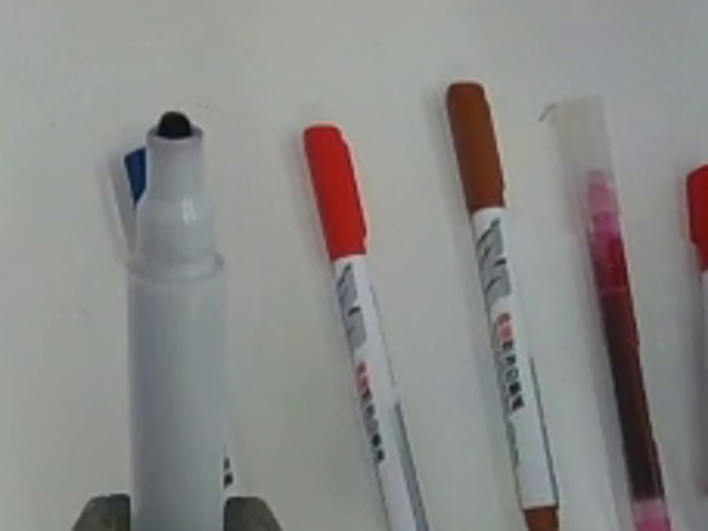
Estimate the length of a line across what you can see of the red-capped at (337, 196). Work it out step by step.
Actual span ≈ 4.1 cm
Endpoints: (321, 124), (350, 255)
Span in the image = sqrt((350 - 321)^2 + (255 - 124)^2) = 134 px
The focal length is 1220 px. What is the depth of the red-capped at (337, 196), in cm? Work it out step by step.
Depth = focal length * actual span / span in the image = 1220 * 4.1 / 134 = 37.3 cm
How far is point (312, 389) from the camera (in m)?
0.355
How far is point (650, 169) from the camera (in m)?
0.394
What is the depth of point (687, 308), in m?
0.385
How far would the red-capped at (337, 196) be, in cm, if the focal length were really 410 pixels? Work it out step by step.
Depth = focal length * actual span / span in the image = 410 * 4.1 / 134 = 12.5 cm
